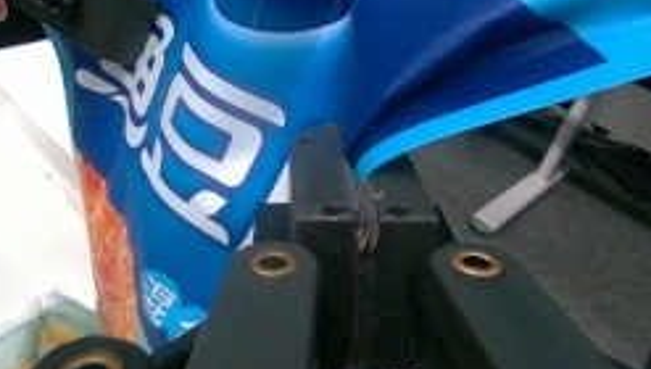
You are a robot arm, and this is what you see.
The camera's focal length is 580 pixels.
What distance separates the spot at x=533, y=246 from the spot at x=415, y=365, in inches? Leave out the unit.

62.6

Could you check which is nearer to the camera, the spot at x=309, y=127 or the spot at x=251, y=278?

spot at x=251, y=278

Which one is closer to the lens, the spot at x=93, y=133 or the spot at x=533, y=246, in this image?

spot at x=93, y=133

